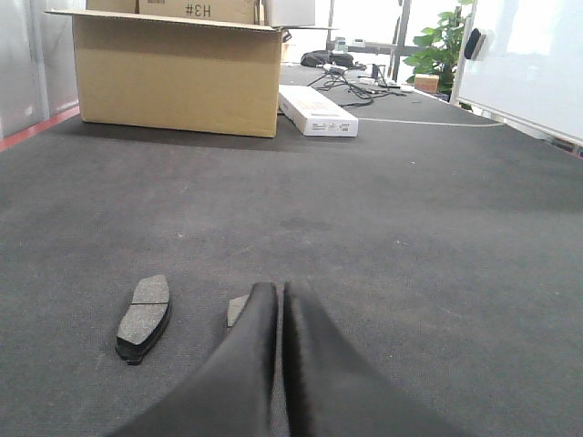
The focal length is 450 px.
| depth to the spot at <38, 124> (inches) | 42.3 |
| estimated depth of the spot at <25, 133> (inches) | 38.8 |
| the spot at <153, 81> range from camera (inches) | 40.2 |
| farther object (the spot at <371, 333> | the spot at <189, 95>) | spot at <189, 95> |
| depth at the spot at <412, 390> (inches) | 13.7 |
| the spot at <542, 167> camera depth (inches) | 39.4 |
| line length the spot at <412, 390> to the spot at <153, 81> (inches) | 34.5 |
